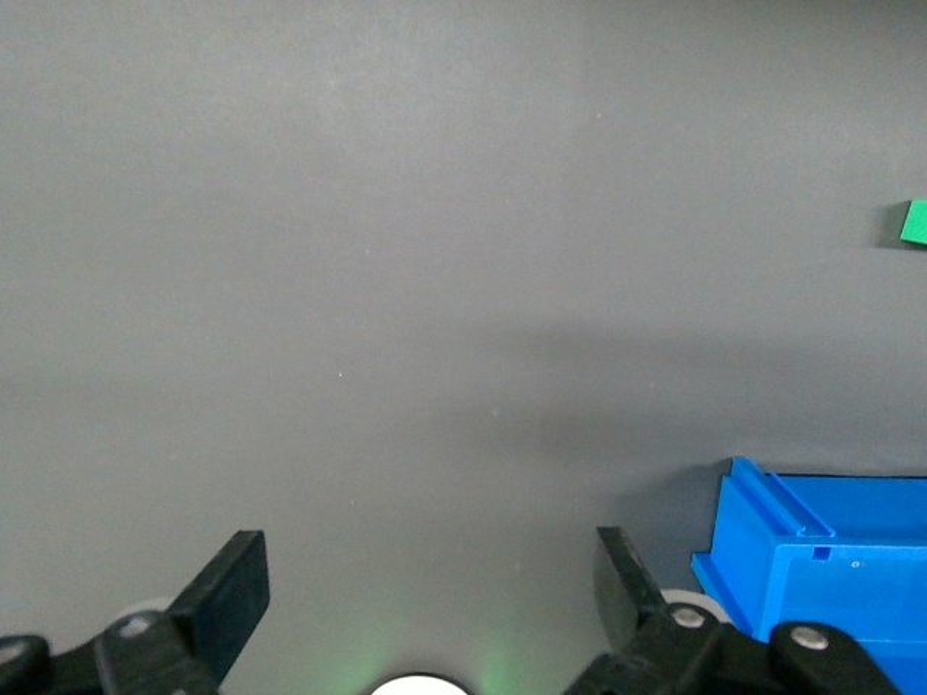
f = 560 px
> How far should the end effector advance along its axis to be level with the blue bin located at column 821, row 549, in centimeters? Tell me briefly.
Roughly 26.8 centimeters.
> The blue bin located at column 821, row 549 left of the gripper? Yes or no?
No
